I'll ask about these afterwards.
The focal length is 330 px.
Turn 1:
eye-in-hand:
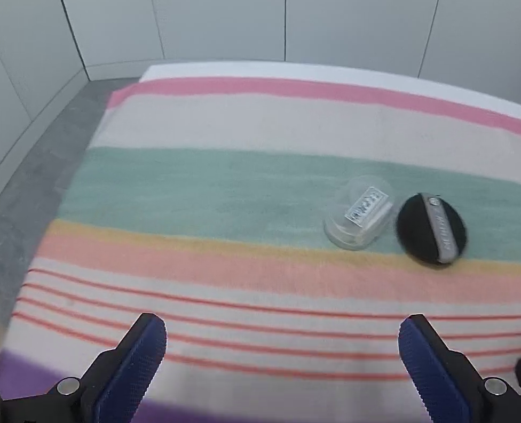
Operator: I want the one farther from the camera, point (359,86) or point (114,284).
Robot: Point (359,86).
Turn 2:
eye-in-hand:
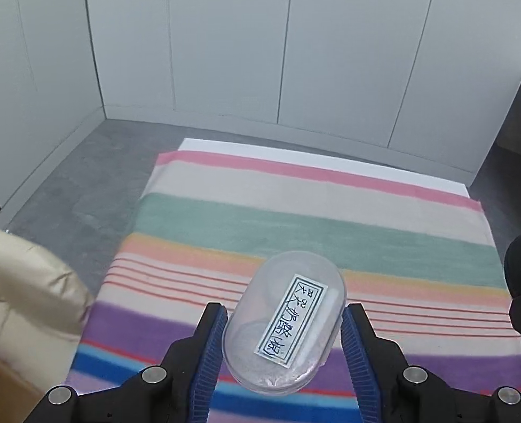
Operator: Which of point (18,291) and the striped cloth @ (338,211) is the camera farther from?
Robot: The striped cloth @ (338,211).
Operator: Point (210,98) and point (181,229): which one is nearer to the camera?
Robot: Point (181,229).
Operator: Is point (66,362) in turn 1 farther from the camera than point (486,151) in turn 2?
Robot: No.
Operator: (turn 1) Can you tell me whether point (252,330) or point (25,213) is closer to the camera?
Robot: Point (252,330).
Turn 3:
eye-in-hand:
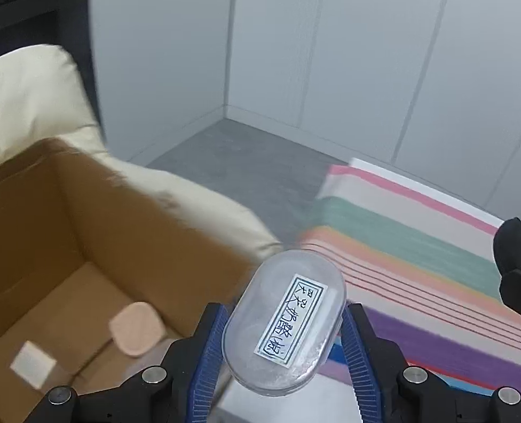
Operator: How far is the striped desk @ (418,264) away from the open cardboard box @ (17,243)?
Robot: 566 mm.
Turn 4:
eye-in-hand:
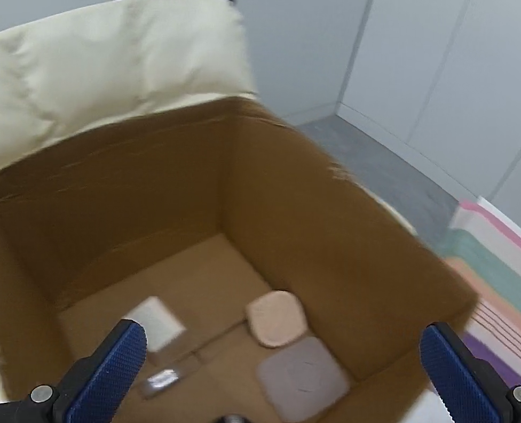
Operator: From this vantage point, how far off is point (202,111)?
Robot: 313 mm.
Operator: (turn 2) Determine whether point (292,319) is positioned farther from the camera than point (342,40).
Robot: No.
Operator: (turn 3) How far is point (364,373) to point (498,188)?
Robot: 1432 mm.
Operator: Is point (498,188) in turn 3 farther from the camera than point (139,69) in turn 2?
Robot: No.
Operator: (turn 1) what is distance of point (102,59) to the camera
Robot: 1181 mm.
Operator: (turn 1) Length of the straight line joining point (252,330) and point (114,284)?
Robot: 96 mm.
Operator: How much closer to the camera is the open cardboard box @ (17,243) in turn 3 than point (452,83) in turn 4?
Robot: 789 mm.
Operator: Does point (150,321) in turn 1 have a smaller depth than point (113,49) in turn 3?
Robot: Yes.
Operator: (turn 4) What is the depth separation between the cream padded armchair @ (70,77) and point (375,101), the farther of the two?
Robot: 1107 mm.
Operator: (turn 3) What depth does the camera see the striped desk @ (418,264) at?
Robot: 456 mm.
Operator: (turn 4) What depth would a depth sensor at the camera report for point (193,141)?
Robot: 333 mm.
